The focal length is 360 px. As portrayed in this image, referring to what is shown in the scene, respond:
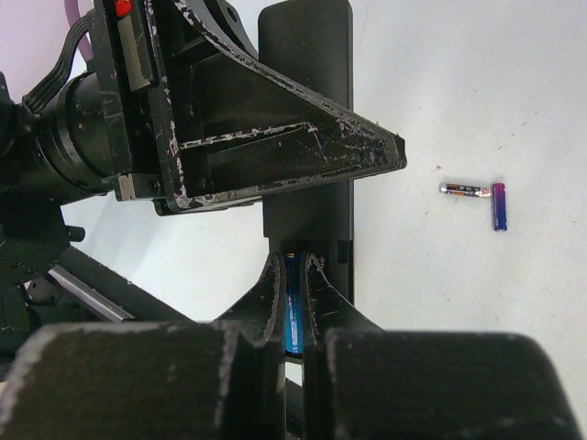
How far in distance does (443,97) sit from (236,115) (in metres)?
0.293

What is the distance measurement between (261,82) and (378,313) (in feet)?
0.861

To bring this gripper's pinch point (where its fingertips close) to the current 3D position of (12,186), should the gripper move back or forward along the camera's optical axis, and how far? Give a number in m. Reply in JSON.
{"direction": "forward", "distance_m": 0.037}

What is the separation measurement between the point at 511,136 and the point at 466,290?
5.87 inches

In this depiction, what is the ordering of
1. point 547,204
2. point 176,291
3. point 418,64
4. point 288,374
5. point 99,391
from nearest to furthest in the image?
point 99,391 → point 547,204 → point 288,374 → point 418,64 → point 176,291

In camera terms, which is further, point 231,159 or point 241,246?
point 241,246

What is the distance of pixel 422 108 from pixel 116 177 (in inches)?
12.52

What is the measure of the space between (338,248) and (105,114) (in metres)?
0.104

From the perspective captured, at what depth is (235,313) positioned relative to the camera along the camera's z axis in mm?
88

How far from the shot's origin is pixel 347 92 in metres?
0.138

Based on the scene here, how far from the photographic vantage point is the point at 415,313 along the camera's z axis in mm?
326

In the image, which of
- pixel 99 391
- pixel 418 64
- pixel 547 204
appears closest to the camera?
pixel 99 391

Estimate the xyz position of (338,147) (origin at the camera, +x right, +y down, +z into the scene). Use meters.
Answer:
(0.014, -0.026, 0.124)

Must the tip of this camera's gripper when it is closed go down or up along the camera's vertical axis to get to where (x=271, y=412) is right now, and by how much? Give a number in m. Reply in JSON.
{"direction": "down", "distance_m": 0.019}

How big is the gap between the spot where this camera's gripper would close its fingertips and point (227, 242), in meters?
0.265

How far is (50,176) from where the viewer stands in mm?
177

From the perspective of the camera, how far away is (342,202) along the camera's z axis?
13.9 centimetres

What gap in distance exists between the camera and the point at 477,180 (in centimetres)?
33.2

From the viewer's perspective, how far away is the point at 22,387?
0.031 m

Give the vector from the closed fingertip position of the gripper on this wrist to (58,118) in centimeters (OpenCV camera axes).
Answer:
(-10.6, -6.3, 1.0)

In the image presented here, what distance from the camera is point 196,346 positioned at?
0.111 ft

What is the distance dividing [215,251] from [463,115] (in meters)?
0.295

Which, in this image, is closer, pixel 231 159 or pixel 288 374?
pixel 231 159

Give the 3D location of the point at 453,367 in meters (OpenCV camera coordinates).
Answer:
(0.014, 0.013, 0.032)

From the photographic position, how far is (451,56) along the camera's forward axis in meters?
0.365

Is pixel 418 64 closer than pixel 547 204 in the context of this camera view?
No

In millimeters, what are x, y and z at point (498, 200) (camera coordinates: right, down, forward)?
(178, -19, 315)
